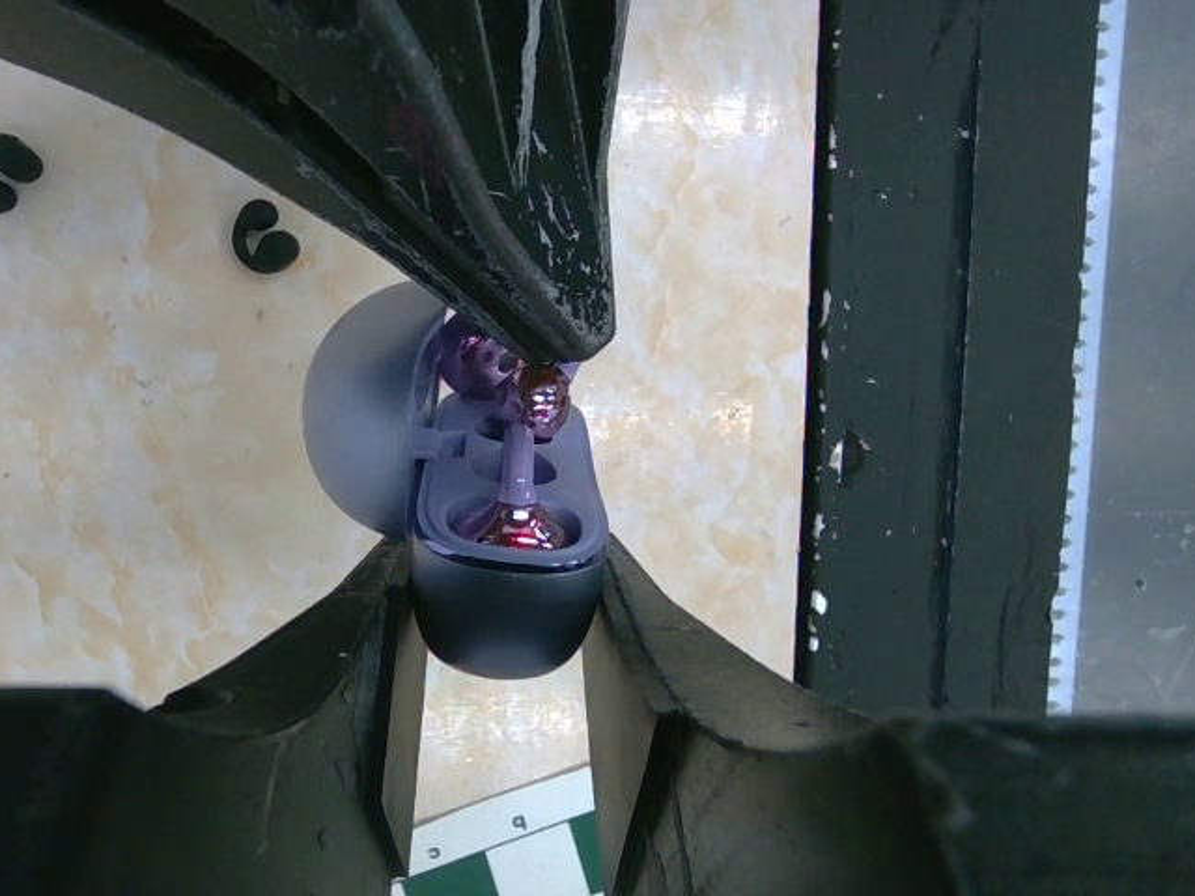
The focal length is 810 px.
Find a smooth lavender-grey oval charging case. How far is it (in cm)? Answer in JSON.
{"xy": [404, 447], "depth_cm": 10.3}
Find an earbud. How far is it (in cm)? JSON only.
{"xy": [2, 154], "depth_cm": 28.0}
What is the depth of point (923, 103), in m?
0.330
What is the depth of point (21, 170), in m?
0.284
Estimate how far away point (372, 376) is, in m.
0.110
